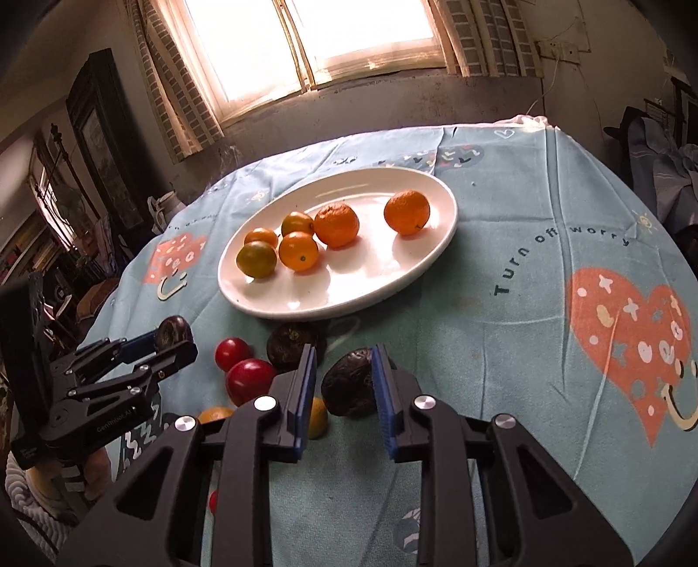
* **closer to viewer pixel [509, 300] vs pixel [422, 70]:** pixel [509, 300]
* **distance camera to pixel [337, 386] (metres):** 0.136
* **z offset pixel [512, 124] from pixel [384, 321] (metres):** 0.217
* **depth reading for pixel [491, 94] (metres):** 0.692
